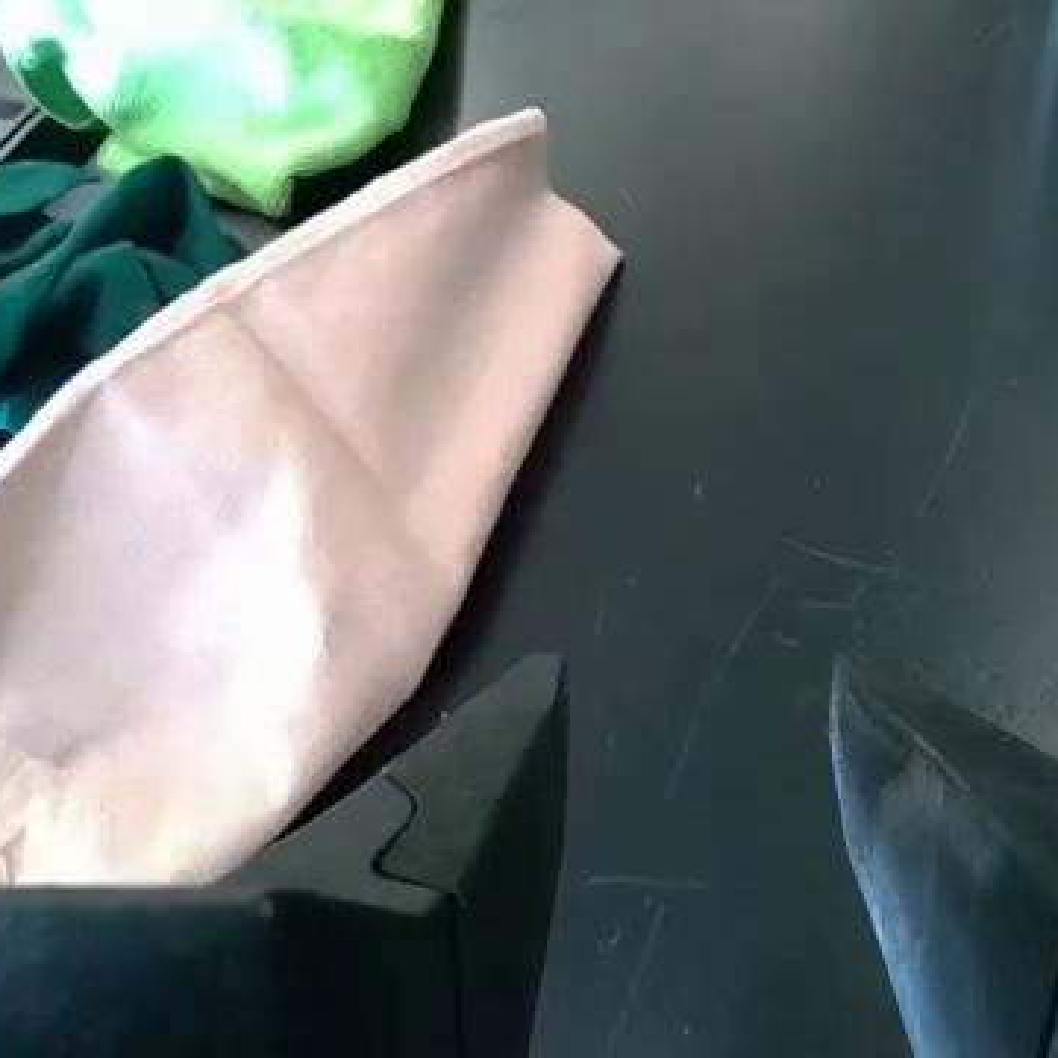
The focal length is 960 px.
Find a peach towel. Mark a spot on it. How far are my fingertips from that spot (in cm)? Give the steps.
Where the fingertips would meet: pixel (712, 704), depth ≈ 11.0 cm
Peach towel: pixel (236, 559), depth ≈ 22.1 cm
Forward = object depth - fingertip depth = 22.1 - 11.0 = 11.1 cm
Right of the fingertips ≈ -10.0 cm
Down from the fingertips ≈ -1.4 cm
Straight-line distance = √(forward² + right² + down²) = √(11.1² + (-10.0)² + (-1.4)²) = 15.0 cm
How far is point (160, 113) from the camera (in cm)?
37.5
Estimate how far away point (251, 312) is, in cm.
22.9
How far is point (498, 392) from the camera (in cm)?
25.6
